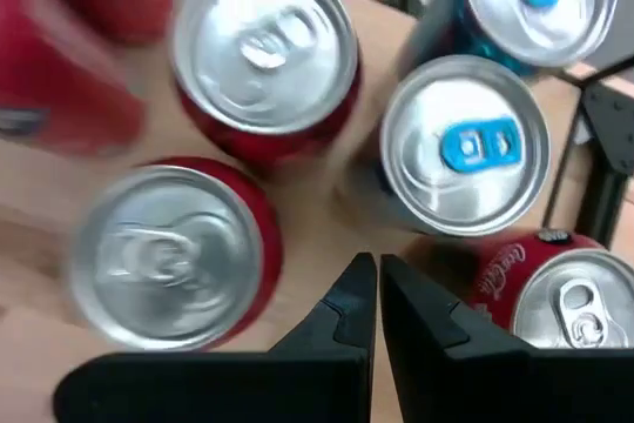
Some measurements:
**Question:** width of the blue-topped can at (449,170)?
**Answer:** Around 5.1 centimetres, I'd say.

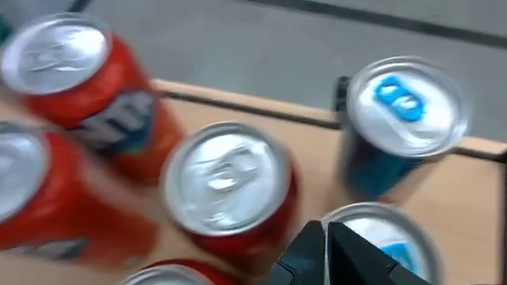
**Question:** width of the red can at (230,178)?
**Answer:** Around 6.6 centimetres, I'd say.

